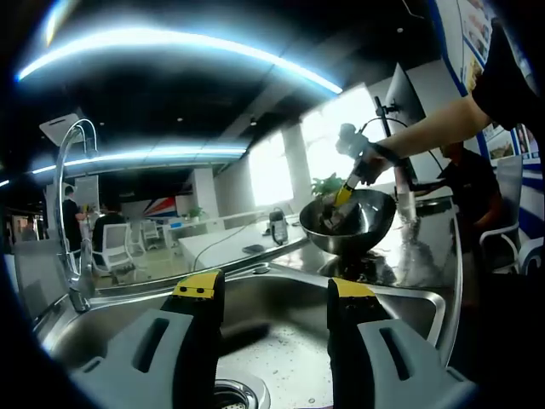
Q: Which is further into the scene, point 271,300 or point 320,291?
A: Point 271,300.
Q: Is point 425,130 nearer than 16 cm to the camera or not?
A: No.
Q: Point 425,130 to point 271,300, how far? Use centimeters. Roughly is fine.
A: Approx. 50 cm.
